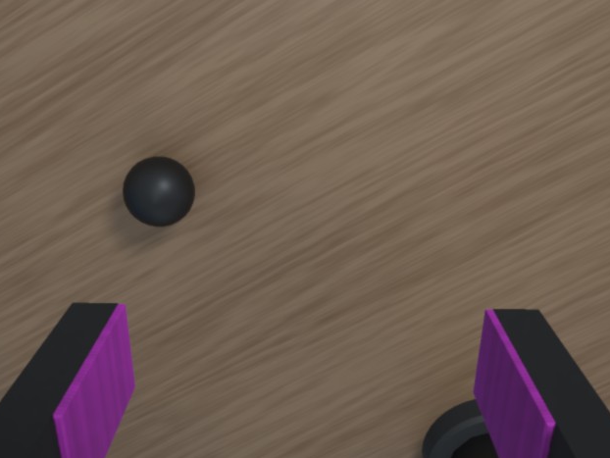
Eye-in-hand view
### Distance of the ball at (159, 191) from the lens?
31.8cm

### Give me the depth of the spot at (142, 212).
32.2cm

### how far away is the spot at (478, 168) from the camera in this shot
36.2cm

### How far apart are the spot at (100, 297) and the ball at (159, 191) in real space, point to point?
10.7cm

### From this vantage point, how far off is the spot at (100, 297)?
38.4cm

